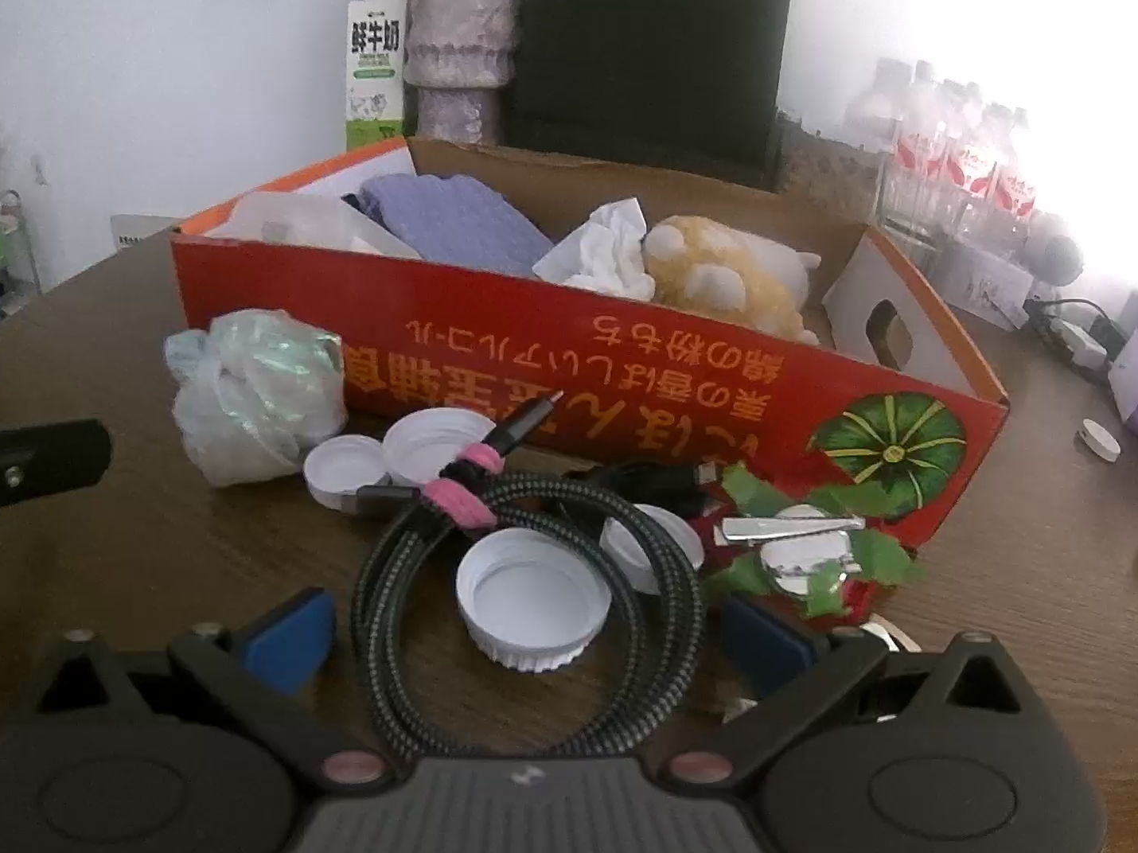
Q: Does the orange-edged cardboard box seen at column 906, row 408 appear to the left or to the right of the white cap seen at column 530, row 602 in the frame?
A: Right.
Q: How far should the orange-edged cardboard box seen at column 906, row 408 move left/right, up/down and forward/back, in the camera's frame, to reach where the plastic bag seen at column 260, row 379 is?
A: Left 206 millimeters, up 9 millimeters and forward 14 millimeters.
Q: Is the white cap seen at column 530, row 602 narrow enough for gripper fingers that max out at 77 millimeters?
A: Yes.
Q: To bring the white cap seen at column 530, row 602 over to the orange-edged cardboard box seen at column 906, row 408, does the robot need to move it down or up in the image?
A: Up.
